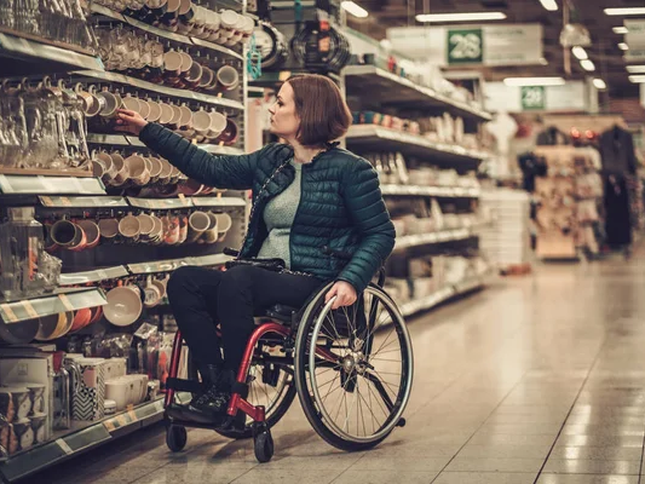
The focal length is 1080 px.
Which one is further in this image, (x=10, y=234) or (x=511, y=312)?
(x=511, y=312)

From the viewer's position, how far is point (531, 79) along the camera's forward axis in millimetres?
21704

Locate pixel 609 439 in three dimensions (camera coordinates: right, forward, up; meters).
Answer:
(1.07, 4.06, -0.74)

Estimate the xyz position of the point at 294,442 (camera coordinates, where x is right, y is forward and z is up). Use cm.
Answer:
(-11, 412, -76)

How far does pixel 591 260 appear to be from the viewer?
1617 centimetres

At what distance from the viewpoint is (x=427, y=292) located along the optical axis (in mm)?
8972

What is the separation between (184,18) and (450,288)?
5.54 m

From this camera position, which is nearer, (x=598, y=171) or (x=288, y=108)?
(x=288, y=108)

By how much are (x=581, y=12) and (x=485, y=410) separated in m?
13.9

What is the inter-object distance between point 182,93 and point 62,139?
53.0 inches

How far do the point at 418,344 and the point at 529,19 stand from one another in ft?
40.0

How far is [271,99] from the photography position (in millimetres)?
6581

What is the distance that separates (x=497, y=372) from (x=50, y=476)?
287 cm

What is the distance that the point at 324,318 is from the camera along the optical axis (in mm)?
3783

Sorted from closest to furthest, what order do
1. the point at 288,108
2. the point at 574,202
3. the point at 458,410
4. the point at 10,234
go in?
the point at 10,234, the point at 288,108, the point at 458,410, the point at 574,202

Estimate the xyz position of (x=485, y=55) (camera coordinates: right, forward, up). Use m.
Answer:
(2.27, 15.04, 2.59)

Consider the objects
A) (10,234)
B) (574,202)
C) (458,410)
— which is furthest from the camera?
(574,202)

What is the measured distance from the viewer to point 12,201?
144 inches

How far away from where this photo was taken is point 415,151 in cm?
982

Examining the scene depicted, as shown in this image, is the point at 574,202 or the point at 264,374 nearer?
the point at 264,374

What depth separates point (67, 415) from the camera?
3649 mm

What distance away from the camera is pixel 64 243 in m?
3.99

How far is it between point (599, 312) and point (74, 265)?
5229 millimetres
